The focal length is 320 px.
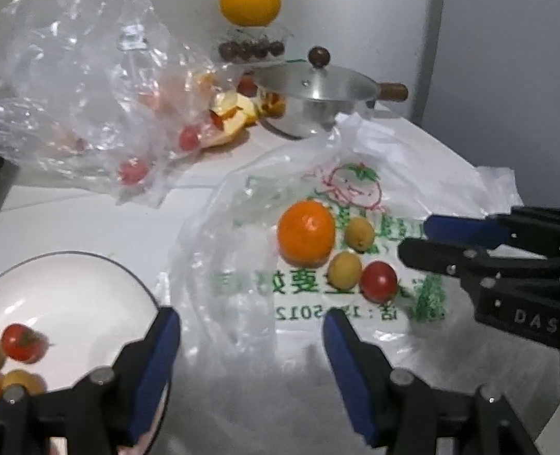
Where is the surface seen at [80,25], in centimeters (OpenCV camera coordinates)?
(-17.5, -18.8, 20.2)

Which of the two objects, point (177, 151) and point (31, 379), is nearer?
point (31, 379)

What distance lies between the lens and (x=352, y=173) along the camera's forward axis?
0.271 metres

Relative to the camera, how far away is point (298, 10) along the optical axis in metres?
0.542

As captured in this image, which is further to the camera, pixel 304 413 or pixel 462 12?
pixel 462 12

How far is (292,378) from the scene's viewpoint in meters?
0.172

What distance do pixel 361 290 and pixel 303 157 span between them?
0.116 m

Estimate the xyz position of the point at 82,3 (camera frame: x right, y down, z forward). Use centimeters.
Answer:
(-17.3, -20.9, 19.2)

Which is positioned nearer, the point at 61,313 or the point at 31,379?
the point at 31,379

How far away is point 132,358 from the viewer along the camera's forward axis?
80 mm

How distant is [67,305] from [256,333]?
0.442 ft

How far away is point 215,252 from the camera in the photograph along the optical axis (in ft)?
0.740

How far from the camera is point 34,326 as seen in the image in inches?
6.54

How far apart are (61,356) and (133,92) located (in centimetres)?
24.5

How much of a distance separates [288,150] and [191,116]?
129mm

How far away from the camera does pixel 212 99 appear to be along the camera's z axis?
0.394 metres

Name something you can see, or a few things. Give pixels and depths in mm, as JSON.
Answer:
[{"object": "tomato", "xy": [20, 341], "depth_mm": 135}]

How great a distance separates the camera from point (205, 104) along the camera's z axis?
330 millimetres
